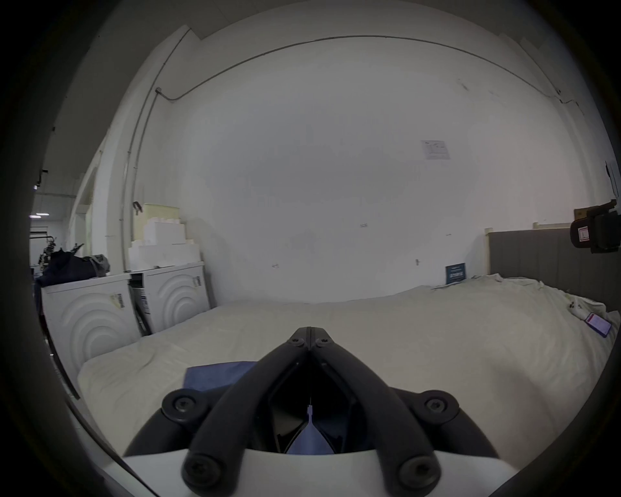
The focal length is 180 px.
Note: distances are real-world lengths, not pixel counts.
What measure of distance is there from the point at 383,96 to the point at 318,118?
59.6 cm

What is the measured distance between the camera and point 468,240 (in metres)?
1.008

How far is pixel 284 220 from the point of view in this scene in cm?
126.3

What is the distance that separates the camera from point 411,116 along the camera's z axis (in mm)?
1044

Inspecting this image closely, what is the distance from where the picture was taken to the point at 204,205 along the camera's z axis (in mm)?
1405

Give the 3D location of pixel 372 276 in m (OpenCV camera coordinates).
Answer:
(0.401, 0.181, 1.155)

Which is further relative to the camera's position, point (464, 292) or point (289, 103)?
point (289, 103)

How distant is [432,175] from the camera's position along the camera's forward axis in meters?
1.048

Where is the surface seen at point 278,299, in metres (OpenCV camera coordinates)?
(-0.236, 0.369, 1.289)

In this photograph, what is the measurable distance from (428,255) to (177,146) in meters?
2.610

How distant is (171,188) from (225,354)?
1801 mm

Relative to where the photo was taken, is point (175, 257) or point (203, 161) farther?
point (203, 161)

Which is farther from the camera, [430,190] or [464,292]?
[430,190]

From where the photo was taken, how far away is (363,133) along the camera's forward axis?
112.8cm

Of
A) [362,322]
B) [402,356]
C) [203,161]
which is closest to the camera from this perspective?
[402,356]

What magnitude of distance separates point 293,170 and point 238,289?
1.005m

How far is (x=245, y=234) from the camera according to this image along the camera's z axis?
133.0 centimetres

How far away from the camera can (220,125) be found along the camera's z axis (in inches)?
53.30

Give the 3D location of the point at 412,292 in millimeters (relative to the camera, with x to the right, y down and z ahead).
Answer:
(618, 267, 994)

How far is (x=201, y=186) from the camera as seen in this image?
4.615 feet

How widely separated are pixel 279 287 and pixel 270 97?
163.4 cm

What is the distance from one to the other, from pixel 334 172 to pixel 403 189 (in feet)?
1.586

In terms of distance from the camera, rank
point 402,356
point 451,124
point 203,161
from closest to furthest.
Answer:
1. point 402,356
2. point 451,124
3. point 203,161
